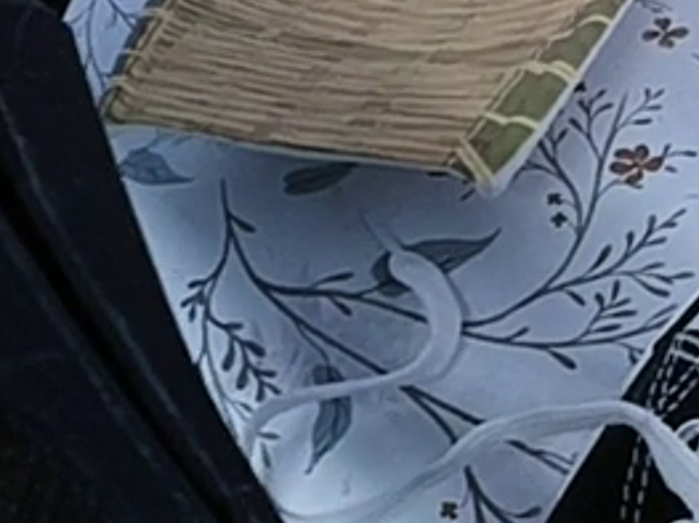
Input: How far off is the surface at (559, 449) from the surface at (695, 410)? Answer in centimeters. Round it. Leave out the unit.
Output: 5
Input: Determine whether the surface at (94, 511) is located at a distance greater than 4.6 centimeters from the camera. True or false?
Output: true
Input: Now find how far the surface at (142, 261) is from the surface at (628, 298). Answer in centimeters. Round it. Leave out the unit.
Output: 14
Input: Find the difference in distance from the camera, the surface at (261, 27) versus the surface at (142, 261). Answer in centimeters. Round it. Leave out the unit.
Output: 18
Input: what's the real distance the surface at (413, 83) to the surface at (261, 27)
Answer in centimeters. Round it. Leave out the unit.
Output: 6
